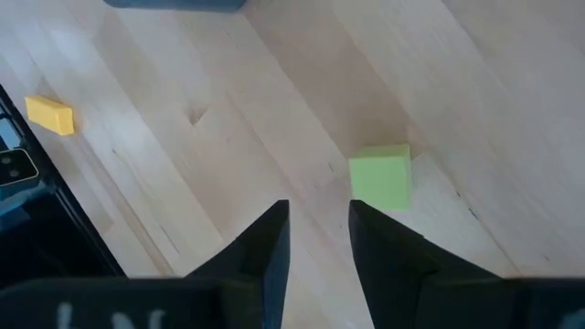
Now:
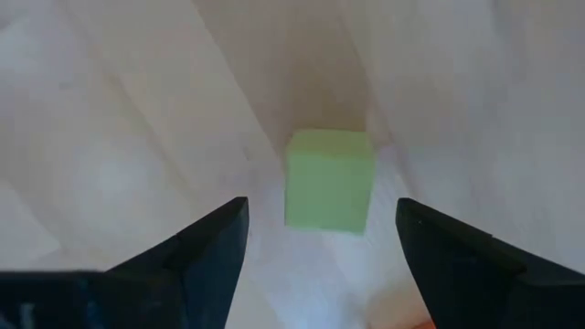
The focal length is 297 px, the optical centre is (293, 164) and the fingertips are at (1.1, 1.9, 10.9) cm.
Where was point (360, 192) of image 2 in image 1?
[403, 181]
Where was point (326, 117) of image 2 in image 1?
[379, 137]
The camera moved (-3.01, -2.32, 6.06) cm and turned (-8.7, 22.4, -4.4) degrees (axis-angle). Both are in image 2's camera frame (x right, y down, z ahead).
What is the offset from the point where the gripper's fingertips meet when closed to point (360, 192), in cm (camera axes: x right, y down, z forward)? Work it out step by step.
Match in image 1: (403, 181)
Lens distortion: small
With the camera's turn undone = (403, 181) rotated by (8.7, -22.4, 4.4) degrees = (282, 139)
Shift in x = 282 - 360 = -78 px
Pixels from centre = 282 - 293 = -11 px
Depth = (focal length · move right - pixels from centre · move ahead) / shift = (297 · (-3.01) - (-11) · 6.06) / (-78) = (-893.97 - (-66.66)) / (-78) = -827.31 / (-78) = 10.6 cm
Right of the camera = (x - centre x) · depth / focal length = (360 - 293) · 10.6 / 297 = 2.4 cm
Down from the camera = (y - centre y) · depth / focal length = (192 - 164) · 10.6 / 297 = 1.0 cm
From the fingertips = (right, down, depth) - fingertips = (2.4, 1.0, 10.6) - (1.1, 1.9, 10.9) = (1.3, -0.9, -0.3) cm
Is that point where the fingertips would close? yes
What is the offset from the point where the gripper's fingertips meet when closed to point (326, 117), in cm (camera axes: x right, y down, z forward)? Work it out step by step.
Match in image 1: (379, 137)
Lens distortion: small
With the camera's turn undone = (379, 137) rotated by (8.7, -22.4, 4.4) degrees = (265, 94)
Shift in x = 265 - 326 = -61 px
Pixels from centre = 265 - 293 = -28 px
Depth = (focal length · move right - pixels from centre · move ahead) / shift = (297 · (-3.01) - (-28) · 6.06) / (-61) = (-893.97 - (-169.68)) / (-61) = -724.29 / (-61) = 11.9 cm
Right of the camera = (x - centre x) · depth / focal length = (326 - 293) · 11.9 / 297 = 1.3 cm
Down from the camera = (y - centre y) · depth / focal length = (117 - 164) · 11.9 / 297 = -1.9 cm
From the fingertips = (right, down, depth) - fingertips = (1.3, -1.9, 11.9) - (1.1, 1.9, 10.9) = (0.2, -3.8, 1.0) cm
Is that point where the fingertips would close? no
